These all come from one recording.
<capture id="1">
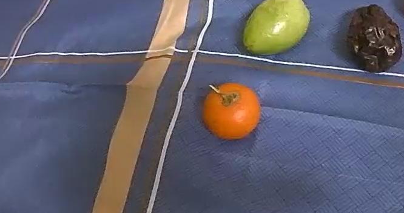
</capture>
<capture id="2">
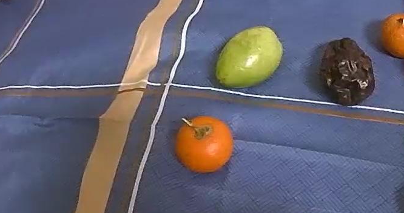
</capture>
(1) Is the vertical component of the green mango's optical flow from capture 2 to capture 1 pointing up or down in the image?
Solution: up
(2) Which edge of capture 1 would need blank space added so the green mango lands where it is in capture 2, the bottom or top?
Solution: top
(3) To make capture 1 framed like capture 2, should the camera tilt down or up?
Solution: up
